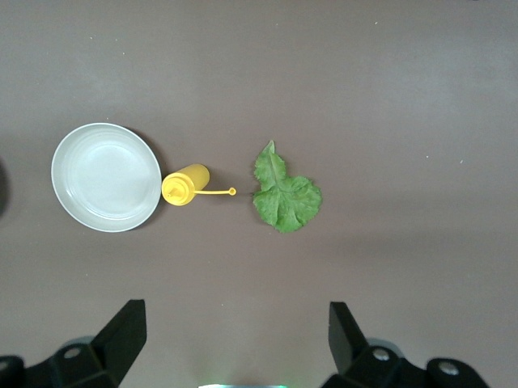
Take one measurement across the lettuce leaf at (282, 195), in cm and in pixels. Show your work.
Physical size ~ 14.2 cm
Edge pixels: (255, 167), (307, 221)
Size in the image = sqrt((307 - 255)**2 + (221 - 167)**2) = 75 px
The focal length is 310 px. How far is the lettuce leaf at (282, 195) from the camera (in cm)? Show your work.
Depth = focal length * physical size / size in the image = 310 * 14.2 / 75 = 58.7 cm
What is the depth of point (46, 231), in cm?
60.6
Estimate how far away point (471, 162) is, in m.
0.572
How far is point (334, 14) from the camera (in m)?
0.520
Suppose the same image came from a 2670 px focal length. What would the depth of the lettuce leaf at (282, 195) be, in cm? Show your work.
Depth = focal length * physical size / size in the image = 2670 * 14.2 / 75 = 505.5 cm
